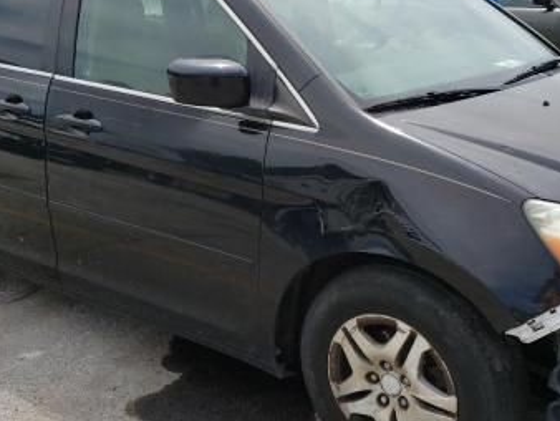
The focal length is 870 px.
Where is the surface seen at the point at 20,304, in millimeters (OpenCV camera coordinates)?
(-1302, 469, 4412)

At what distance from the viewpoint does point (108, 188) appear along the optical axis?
328cm

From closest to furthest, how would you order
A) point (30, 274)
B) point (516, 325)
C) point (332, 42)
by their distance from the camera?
1. point (516, 325)
2. point (332, 42)
3. point (30, 274)

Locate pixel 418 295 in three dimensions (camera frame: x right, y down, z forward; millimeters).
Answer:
(406, 250, 2548)

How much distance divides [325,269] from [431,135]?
0.56 m

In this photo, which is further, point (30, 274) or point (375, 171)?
point (30, 274)

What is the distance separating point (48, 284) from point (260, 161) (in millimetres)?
1400

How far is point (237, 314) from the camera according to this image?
3063mm

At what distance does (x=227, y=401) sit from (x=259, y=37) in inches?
56.0

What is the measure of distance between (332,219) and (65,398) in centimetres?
147

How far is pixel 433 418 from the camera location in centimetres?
265

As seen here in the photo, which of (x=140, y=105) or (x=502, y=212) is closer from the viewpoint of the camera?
(x=502, y=212)

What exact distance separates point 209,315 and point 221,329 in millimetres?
65

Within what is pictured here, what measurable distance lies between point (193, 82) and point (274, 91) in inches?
10.7

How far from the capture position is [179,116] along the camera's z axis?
3.07 meters

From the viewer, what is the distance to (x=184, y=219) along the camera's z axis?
121 inches

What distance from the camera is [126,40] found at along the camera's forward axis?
3.32 m

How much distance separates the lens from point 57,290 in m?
3.76

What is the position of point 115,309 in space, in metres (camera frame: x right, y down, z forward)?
(-0.66, 0.40, 3.53)

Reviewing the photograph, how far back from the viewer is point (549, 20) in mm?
10245

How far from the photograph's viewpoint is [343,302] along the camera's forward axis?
107 inches

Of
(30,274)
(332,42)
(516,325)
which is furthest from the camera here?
(30,274)

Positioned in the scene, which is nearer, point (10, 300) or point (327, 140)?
point (327, 140)
